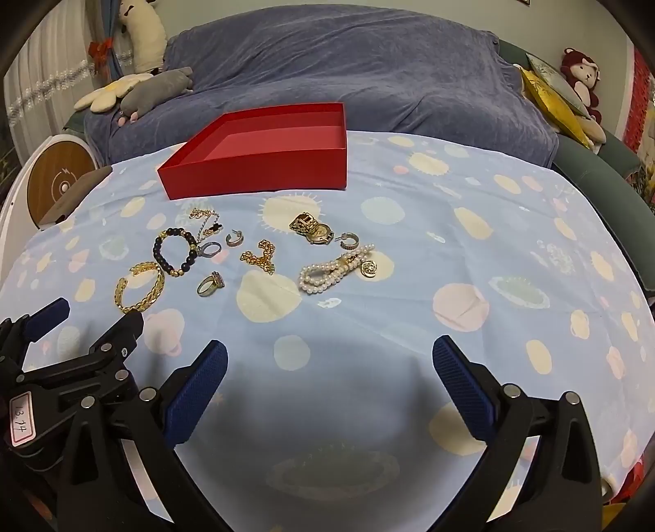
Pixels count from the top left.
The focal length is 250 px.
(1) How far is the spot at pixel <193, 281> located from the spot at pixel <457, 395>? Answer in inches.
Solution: about 8.2 inches
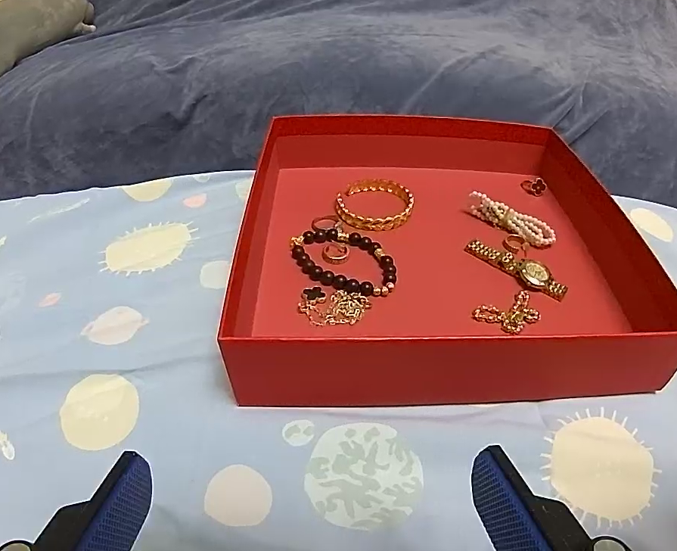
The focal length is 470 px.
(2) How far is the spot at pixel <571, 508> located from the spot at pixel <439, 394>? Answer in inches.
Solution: about 3.3 inches
